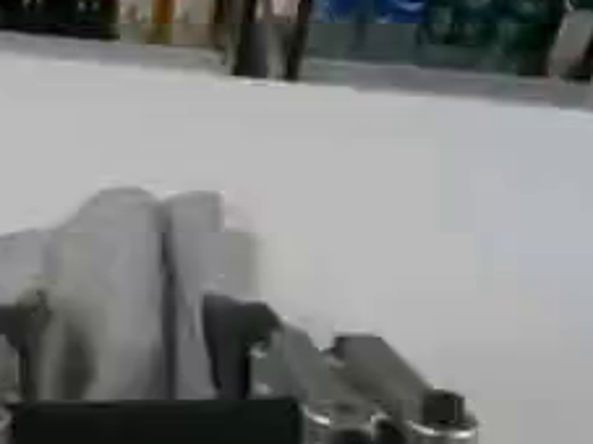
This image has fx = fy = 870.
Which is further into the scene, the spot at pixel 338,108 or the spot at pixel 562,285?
The spot at pixel 338,108

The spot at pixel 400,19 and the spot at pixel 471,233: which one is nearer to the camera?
The spot at pixel 471,233

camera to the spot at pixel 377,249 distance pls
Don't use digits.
Twenty-five centimetres

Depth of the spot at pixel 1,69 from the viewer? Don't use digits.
Twenty-eight centimetres

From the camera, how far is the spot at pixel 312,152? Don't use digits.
Twenty-eight centimetres

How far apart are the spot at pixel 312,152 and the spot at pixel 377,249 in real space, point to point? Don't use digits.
Four centimetres

